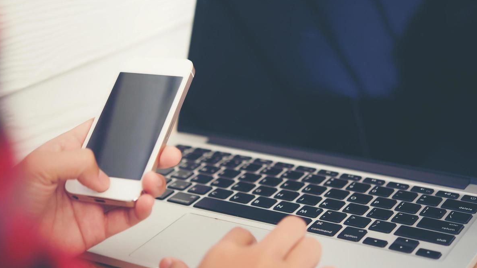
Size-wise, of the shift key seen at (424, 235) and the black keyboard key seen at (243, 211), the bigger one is the black keyboard key.
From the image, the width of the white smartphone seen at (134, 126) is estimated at 52 millimetres.
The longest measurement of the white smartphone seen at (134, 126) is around 117 millimetres.
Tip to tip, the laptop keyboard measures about 242 millimetres.
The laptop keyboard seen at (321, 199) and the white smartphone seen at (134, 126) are 156 millimetres apart.
